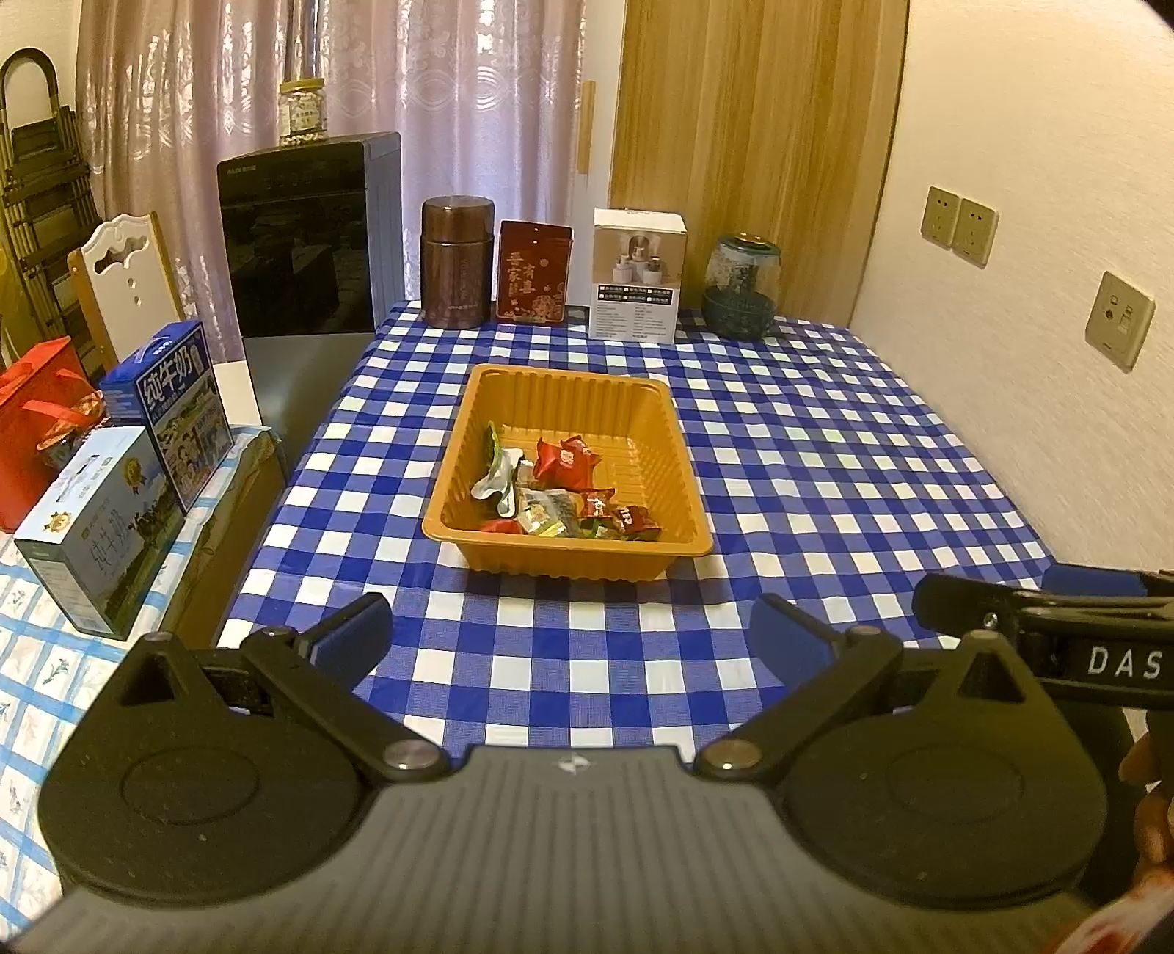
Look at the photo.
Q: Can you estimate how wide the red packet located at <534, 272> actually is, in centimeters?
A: 10.6 cm
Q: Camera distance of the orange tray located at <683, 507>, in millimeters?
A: 451 mm
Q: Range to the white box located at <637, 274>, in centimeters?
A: 77.1 cm
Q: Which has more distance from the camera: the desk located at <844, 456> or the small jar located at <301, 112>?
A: the small jar
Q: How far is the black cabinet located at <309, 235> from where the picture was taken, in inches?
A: 34.8 in
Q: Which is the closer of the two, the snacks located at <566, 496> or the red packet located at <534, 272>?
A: the snacks
